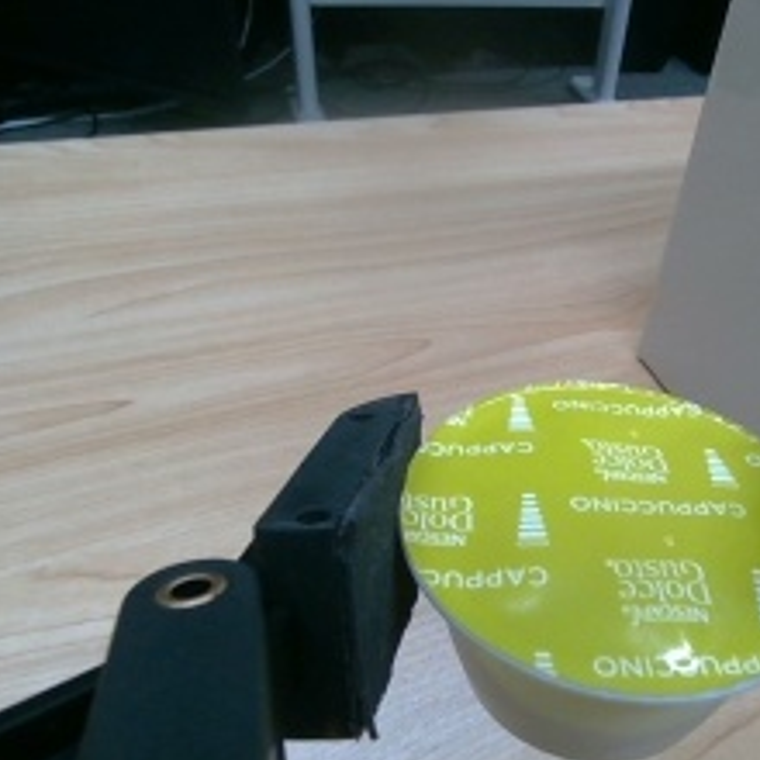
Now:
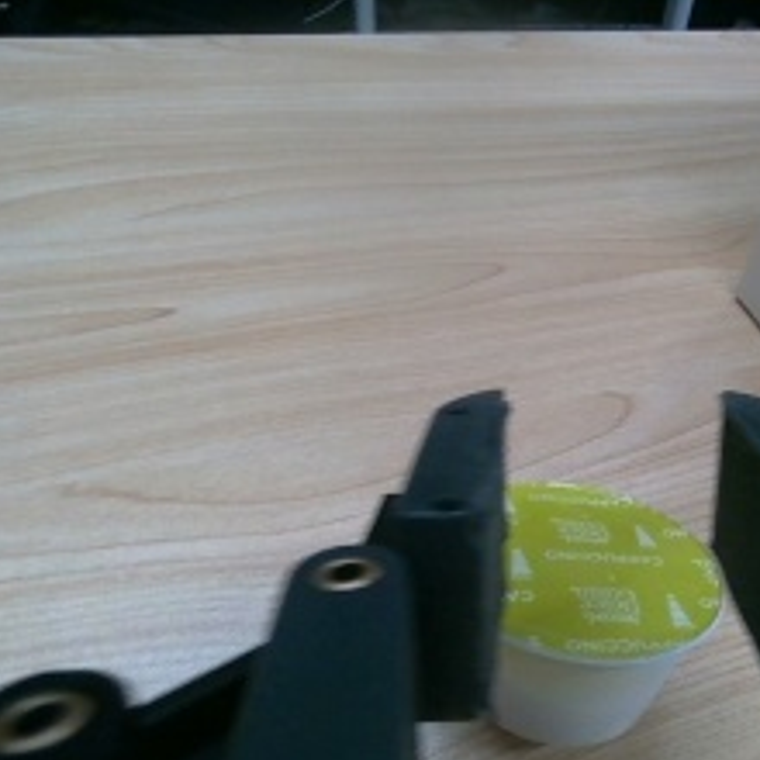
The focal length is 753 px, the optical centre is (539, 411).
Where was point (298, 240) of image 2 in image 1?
[241, 327]
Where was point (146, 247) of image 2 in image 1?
[101, 342]
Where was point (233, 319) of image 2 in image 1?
[183, 406]
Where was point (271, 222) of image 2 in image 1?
[215, 312]
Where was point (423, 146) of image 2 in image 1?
[353, 230]
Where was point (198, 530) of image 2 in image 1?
hidden
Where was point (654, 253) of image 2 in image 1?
[565, 319]
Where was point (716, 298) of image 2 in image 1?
[621, 358]
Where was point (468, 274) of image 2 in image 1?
[396, 350]
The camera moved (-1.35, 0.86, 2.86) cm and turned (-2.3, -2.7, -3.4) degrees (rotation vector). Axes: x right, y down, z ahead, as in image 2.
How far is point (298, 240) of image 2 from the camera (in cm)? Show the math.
In image 1: (241, 327)
Lens distortion: small
Without the rotation = (241, 327) rotated by (2.3, 2.7, 3.4) degrees = (286, 282)
Shift in y = 282 - 240 = 42 px
Pixels from centre = 282 - 411 = -129 px
Depth = (focal length * move down - pixels from centre * move ahead) / shift = (753 * 0.86 - (-129) * 2.86) / 42 = (647.58 - (-368.94)) / 42 = 1016.52 / 42 = 24.2 cm
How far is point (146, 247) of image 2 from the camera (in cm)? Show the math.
In image 1: (101, 342)
Lens distortion: small
Without the rotation = (101, 342) rotated by (2.3, 2.7, 3.4) degrees = (151, 289)
Shift in y = 289 - 247 = 42 px
Pixels from centre = 289 - 411 = -122 px
Depth = (focal length * move down - pixels from centre * move ahead) / shift = (753 * 0.86 - (-122) * 2.86) / 42 = (647.58 - (-348.92)) / 42 = 996.5 / 42 = 23.7 cm
